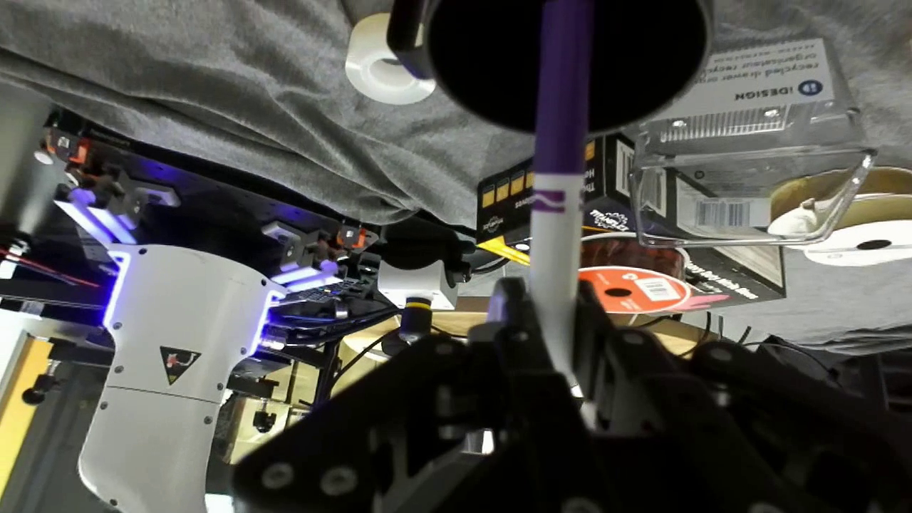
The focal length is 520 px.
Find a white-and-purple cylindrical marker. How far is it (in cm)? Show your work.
Pixel: (561, 118)
Opposite edges: (534, 188), (582, 190)
Span in the image = sqrt((582 - 534)^2 + (190 - 188)^2) = 48 px
Actual span ≈ 1.4 cm
Distance = focal length * actual span / span in the image = 520 * 1.4 / 48 = 15.2 cm
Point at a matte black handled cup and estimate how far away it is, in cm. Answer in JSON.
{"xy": [473, 52], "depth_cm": 18.6}
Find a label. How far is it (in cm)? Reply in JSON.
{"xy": [758, 77], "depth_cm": 25.6}
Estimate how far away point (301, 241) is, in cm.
56.2
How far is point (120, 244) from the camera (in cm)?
54.2
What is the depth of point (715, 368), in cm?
11.6
